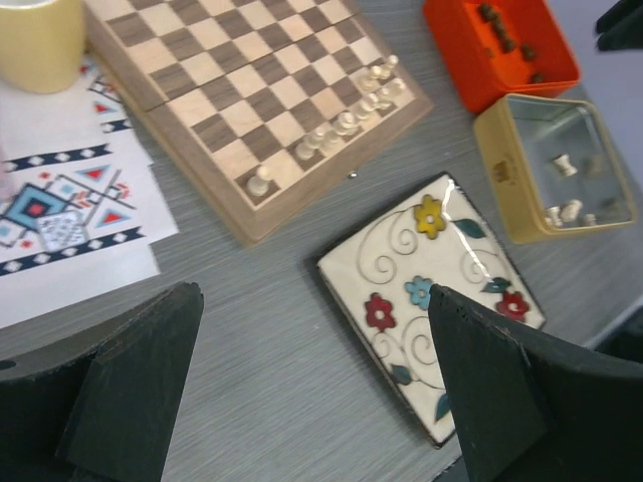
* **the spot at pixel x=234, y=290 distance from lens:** 0.341 meters
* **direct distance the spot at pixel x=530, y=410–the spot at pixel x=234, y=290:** 0.288 meters
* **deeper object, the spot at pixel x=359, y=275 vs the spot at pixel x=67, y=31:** The spot at pixel x=359, y=275
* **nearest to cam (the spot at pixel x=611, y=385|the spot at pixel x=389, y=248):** The spot at pixel x=611, y=385
